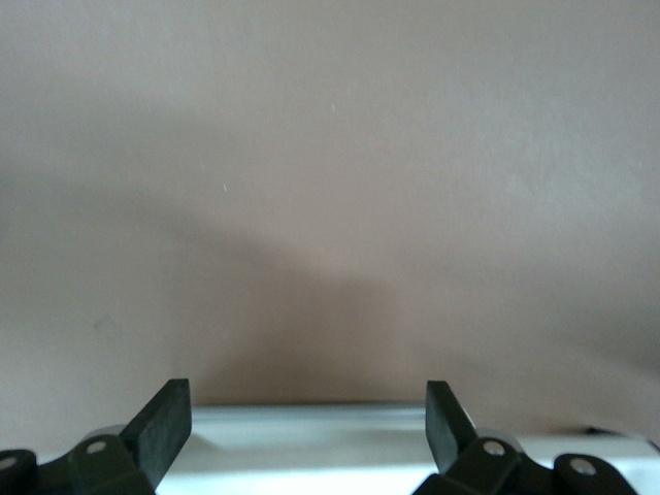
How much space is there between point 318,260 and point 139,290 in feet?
0.537

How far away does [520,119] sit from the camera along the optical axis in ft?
1.044

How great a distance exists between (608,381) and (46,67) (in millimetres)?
564

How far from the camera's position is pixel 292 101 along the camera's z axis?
314 mm

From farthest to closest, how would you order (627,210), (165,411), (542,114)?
(627,210) > (542,114) > (165,411)

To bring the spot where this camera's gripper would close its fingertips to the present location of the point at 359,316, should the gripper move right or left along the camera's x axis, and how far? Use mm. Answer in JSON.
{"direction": "right", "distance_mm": 34}

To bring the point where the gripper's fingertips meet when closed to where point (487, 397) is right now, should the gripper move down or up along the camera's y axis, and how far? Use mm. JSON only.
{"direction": "down", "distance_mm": 81}

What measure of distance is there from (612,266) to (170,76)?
0.406 metres

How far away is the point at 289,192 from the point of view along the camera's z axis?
0.334 m

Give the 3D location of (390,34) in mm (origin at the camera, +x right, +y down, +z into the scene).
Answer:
(43, -165, 301)

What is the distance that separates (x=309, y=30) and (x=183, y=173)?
5.94 inches

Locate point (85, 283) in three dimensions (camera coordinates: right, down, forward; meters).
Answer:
(-0.223, 0.028, 0.356)

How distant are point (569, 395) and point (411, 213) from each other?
0.246 meters

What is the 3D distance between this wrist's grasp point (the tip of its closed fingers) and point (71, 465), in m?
0.086

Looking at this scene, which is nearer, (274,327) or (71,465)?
(71,465)

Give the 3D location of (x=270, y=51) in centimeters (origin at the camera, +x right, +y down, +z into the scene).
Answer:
(-4.8, -15.4, 30.4)

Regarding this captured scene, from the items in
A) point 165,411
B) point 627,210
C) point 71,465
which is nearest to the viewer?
point 71,465

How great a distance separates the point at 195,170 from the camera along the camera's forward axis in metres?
0.329

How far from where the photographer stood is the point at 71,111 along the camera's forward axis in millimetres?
316

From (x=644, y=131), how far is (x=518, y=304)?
0.568 feet

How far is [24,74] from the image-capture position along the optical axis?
1.012 ft

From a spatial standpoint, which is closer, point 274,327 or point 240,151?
point 240,151

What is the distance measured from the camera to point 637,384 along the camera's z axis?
0.387 metres

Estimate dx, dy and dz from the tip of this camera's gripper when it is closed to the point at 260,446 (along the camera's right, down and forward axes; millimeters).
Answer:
(-57, 118, 204)

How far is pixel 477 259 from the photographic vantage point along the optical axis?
0.351 metres

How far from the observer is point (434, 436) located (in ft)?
0.455

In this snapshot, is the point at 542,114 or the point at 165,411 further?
the point at 542,114
